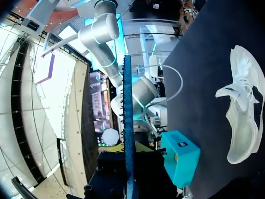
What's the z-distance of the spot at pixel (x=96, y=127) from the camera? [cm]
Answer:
660.2 centimeters
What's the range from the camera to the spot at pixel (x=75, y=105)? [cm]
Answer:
516.8 centimeters
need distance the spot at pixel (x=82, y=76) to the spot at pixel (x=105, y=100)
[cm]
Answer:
237.2 centimeters
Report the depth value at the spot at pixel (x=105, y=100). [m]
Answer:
6.751 meters
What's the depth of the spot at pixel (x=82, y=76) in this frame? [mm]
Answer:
5594 millimeters
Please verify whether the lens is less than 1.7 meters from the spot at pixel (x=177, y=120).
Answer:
yes
